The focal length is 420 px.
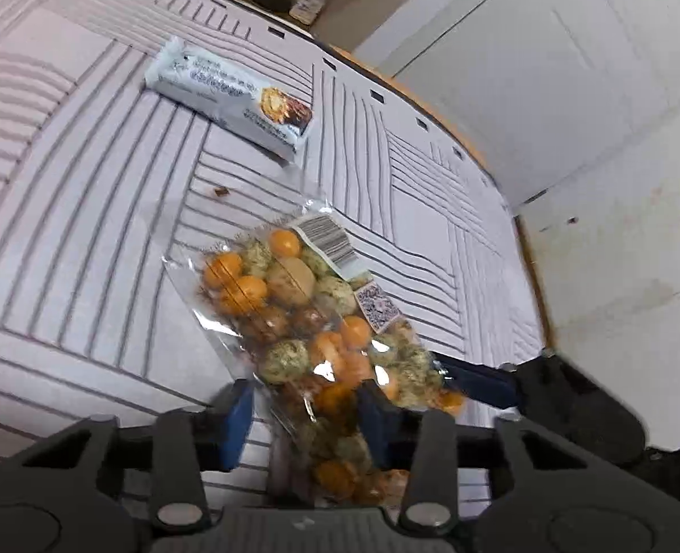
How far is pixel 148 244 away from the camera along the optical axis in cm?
15.1

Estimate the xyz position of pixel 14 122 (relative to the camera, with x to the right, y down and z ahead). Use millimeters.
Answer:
(-133, -66, 129)

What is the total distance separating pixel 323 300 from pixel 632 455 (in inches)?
5.71

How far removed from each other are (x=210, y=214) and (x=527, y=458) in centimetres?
15.3

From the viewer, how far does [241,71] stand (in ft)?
0.66

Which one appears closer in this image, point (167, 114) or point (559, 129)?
point (167, 114)

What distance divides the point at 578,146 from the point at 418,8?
79.9cm

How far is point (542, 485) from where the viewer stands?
6.2cm

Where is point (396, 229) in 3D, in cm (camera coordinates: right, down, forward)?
(3.6, -3.0, 27.0)

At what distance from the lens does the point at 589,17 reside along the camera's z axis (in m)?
0.91

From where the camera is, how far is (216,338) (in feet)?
0.49

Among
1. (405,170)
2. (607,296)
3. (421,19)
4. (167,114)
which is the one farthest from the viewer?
(607,296)

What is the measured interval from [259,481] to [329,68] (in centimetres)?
31.7

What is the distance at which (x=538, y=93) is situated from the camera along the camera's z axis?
3.838 ft

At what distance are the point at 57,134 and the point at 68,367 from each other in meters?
0.10

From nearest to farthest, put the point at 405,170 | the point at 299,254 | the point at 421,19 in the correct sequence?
1. the point at 299,254
2. the point at 405,170
3. the point at 421,19

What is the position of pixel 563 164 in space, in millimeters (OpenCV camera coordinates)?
(856, -427, 1418)

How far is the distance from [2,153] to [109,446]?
5.01 inches

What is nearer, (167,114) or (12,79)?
(12,79)

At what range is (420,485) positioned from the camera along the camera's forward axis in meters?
0.07

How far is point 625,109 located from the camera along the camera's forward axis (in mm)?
1158

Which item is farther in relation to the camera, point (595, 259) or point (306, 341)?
point (595, 259)

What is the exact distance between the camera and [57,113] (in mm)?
145
